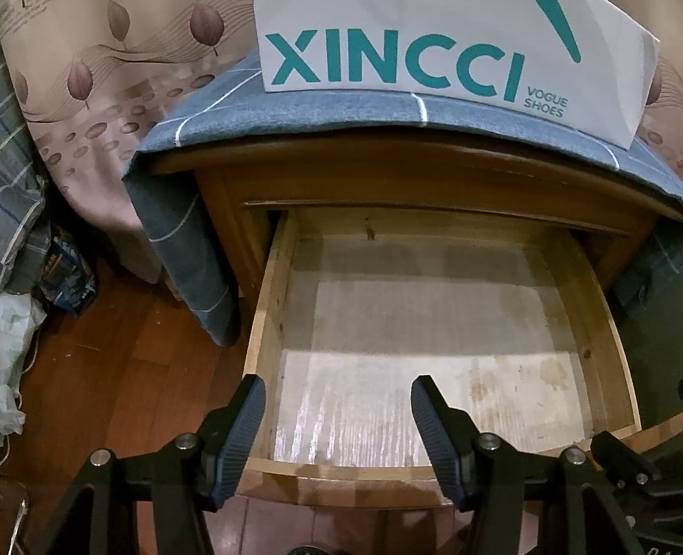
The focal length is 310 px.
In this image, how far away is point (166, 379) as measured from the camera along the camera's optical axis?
539 mm

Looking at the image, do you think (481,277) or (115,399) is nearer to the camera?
(481,277)

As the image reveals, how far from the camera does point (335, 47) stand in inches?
5.88

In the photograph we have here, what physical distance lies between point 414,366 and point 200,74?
0.542m

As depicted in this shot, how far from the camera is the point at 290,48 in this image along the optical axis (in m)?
0.151

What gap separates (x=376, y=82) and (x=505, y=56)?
8.5cm

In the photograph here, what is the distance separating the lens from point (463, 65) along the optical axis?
147mm

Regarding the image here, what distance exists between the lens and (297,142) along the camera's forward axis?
0.525 ft

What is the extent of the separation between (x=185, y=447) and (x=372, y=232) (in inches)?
13.39

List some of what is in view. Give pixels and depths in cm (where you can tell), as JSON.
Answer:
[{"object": "white shoe box", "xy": [443, 32]}, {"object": "drawer", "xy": [261, 351], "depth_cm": 23.6}, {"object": "blue checked cloth", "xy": [221, 108], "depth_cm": 14.6}, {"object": "wooden nightstand", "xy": [393, 180], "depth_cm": 20.7}]

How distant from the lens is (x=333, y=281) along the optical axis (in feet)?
1.155

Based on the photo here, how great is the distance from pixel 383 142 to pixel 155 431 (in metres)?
0.616

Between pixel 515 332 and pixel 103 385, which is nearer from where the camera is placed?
pixel 515 332

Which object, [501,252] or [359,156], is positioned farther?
[501,252]

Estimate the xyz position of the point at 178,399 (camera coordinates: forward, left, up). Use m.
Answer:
(0.513, 0.319, -0.235)

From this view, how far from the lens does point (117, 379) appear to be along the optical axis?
53.1 centimetres

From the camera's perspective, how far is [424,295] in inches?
13.33

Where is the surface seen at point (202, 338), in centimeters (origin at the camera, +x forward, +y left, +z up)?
(59.8, 29.3, -12.6)
